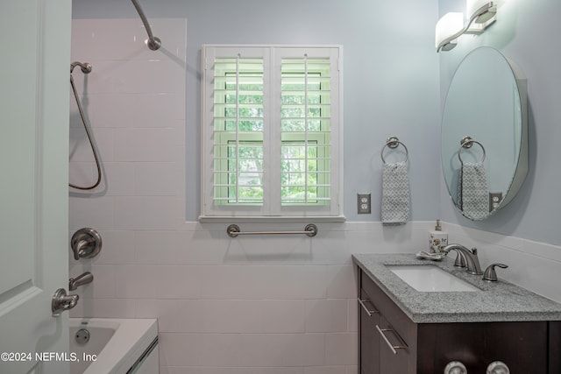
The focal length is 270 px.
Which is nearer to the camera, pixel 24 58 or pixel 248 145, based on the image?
pixel 24 58

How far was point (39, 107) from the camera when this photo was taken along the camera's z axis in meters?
0.71

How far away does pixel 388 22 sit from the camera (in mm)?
1549

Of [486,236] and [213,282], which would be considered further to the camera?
[213,282]

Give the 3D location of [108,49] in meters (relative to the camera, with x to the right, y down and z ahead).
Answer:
(-0.97, -0.77, 1.53)

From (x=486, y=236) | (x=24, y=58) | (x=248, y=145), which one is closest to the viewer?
(x=24, y=58)

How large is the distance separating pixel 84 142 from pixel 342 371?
75.7 inches

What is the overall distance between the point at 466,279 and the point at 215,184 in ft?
4.10

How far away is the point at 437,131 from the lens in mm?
1559

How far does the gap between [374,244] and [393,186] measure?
0.34m

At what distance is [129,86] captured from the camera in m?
1.53

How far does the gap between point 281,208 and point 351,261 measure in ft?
1.62

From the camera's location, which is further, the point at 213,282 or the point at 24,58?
the point at 213,282

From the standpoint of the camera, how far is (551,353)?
32.9 inches

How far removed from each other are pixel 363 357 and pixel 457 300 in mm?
750

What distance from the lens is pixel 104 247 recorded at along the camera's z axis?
5.01ft

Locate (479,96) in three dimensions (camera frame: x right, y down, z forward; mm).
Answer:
(883, -401, 1216)

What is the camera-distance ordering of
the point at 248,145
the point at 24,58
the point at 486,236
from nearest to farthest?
the point at 24,58, the point at 486,236, the point at 248,145

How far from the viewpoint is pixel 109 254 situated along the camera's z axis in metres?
1.53

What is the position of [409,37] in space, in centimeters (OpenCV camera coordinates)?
(73, -85, 155)

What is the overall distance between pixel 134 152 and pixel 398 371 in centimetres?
159

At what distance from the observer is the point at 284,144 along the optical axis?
152 cm

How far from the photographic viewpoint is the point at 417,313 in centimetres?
82
